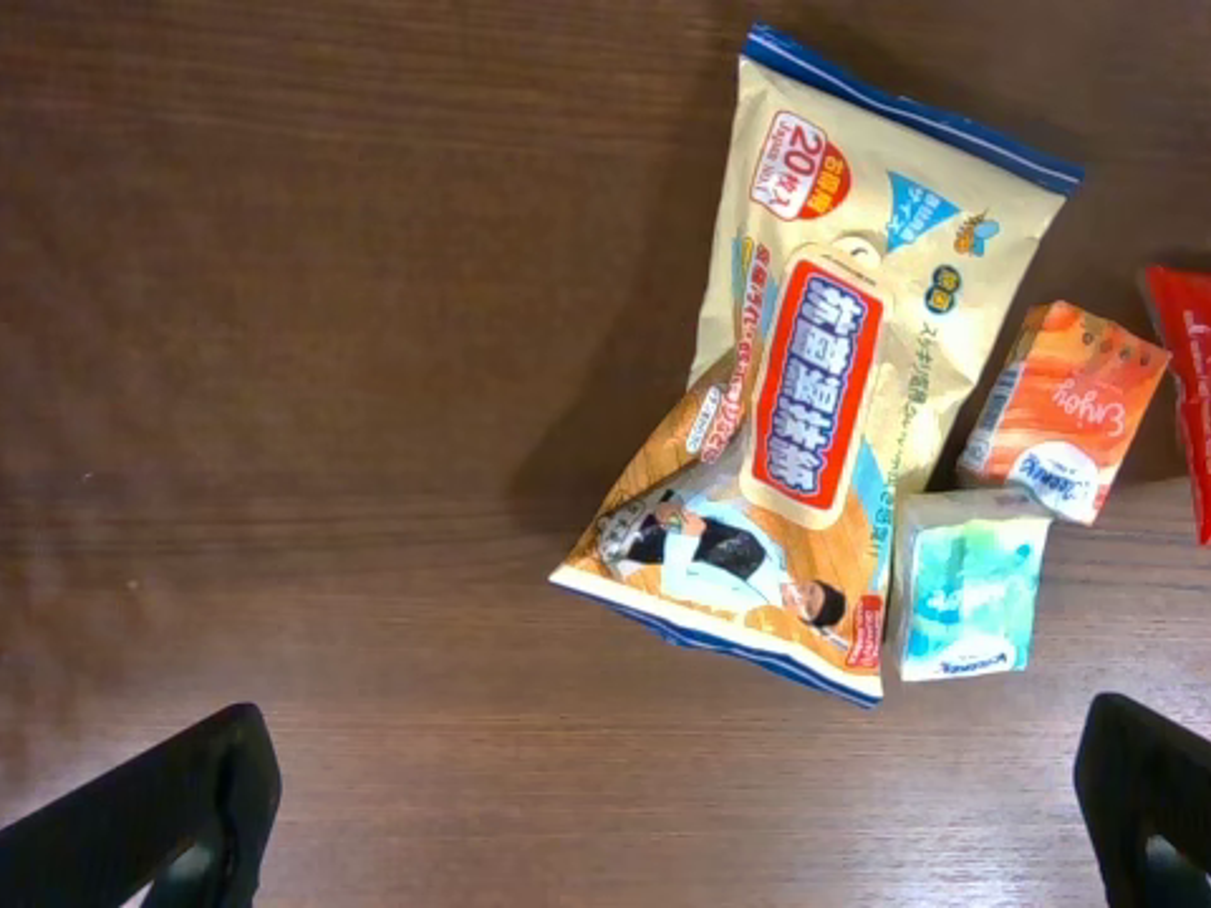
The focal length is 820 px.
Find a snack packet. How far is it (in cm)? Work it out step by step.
Location: (891, 205)
Edge pixels: (706, 646), (915, 102)
Span in the image = sqrt((915 - 706)^2 + (646 - 102)^2) = 583 px
True span ≈ 21.7 cm
Distance = focal length * true span / span in the image = 820 * 21.7 / 583 = 30.5 cm
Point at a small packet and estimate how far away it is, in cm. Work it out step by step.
Location: (1065, 407)
Edge pixels: (1029, 487), (1104, 321)
Span in the image = sqrt((1104 - 1029)^2 + (487 - 321)^2) = 182 px
True span ≈ 7.0 cm
Distance = focal length * true span / span in the image = 820 * 7.0 / 182 = 31.5 cm
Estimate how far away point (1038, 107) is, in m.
0.331
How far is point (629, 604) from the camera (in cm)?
30.2
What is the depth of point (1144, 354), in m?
0.316
